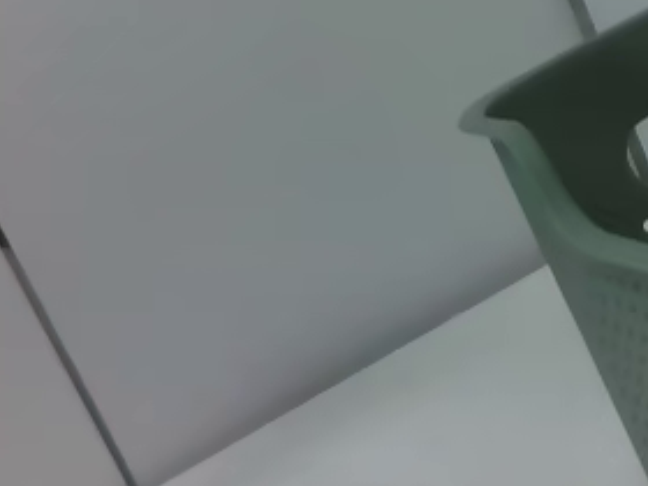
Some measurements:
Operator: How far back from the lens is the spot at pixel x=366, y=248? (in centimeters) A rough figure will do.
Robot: Approximately 91 cm.
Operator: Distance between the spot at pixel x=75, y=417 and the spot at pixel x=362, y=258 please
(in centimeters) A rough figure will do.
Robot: Approximately 20 cm.
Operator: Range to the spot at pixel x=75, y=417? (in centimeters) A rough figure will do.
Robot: Approximately 89 cm.
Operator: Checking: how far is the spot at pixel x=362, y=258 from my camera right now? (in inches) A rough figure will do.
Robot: Approximately 36 in.
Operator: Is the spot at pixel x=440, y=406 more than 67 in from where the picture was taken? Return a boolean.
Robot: False
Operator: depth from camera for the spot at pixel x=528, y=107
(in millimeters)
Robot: Approximately 498 mm.
